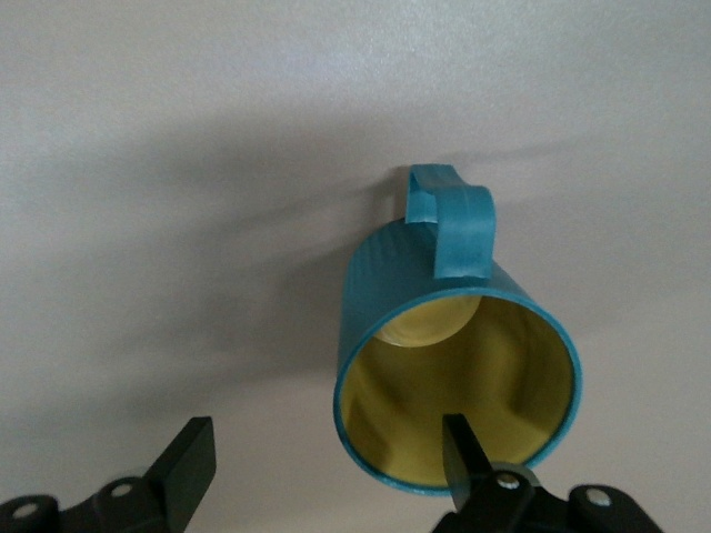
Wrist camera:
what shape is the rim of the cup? the rim is round.
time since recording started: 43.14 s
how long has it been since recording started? it's been 43.14 seconds since recording started.
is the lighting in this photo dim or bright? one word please dim
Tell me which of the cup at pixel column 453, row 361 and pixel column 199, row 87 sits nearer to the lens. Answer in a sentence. It's pixel column 199, row 87.
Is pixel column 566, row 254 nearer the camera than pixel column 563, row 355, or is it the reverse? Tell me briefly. Pixel column 563, row 355, by the look of it.
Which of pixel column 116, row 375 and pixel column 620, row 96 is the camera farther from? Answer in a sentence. Pixel column 116, row 375, it's more distant.
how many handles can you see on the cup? just one handle
